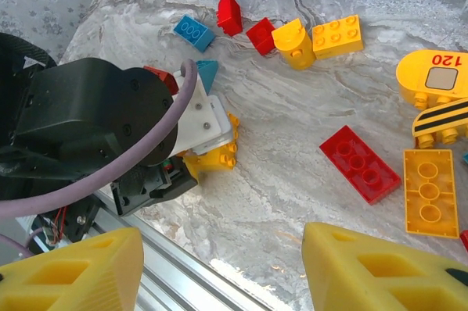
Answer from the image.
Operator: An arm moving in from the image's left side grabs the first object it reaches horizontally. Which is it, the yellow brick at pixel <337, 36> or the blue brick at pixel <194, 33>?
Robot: the blue brick
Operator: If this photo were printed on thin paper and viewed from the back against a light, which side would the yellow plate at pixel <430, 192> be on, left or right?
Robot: left
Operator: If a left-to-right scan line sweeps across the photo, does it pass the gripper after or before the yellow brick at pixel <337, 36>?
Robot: before
